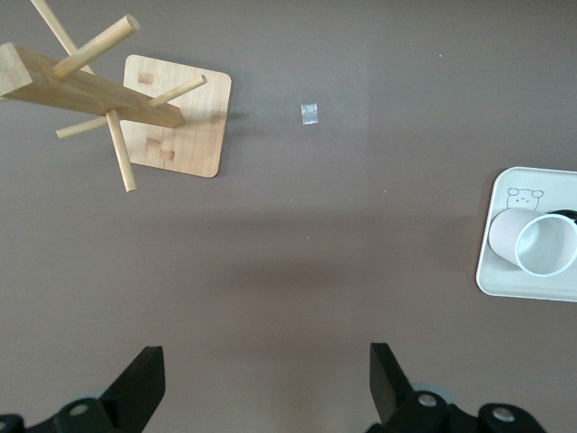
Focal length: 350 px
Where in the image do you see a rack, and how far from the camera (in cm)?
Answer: <176, 116>, 49.9 centimeters
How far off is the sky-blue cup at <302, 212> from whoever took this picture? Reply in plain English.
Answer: The camera can't see the sky-blue cup from here.
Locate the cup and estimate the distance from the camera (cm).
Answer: <537, 244>, 57.7 centimeters
